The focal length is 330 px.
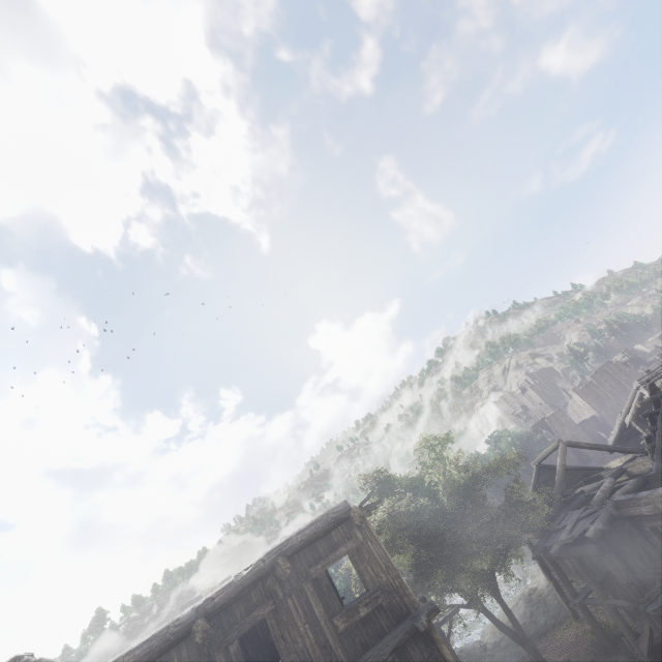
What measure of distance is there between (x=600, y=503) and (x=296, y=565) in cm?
1620

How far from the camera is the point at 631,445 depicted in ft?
92.8

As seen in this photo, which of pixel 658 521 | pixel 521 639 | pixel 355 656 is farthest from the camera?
pixel 521 639

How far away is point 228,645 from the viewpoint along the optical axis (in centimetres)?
756

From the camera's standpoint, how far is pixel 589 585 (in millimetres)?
17641

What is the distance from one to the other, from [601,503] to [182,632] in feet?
61.6

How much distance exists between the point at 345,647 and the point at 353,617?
0.57 metres

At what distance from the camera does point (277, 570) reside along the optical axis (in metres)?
8.33

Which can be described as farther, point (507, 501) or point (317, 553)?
point (507, 501)

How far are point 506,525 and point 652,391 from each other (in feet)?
34.7

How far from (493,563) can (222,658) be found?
17.7 meters

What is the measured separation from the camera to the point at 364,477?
77.7 ft

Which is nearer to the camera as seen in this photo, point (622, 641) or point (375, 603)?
point (375, 603)

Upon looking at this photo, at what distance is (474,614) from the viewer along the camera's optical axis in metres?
38.2

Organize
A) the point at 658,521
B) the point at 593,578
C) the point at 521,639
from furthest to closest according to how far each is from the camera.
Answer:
the point at 521,639
the point at 593,578
the point at 658,521

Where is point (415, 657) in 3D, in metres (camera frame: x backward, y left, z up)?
(-7.50, -1.91, -7.39)

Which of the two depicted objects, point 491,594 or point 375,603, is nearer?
point 375,603

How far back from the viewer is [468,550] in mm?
18531

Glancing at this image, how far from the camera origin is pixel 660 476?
16.1 meters

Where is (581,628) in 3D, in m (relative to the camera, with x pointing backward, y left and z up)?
(-19.91, -15.09, -17.88)

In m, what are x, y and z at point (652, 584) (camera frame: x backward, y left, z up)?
(-15.57, -15.11, -11.95)

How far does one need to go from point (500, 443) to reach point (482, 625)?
120ft

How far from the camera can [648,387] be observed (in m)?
16.0
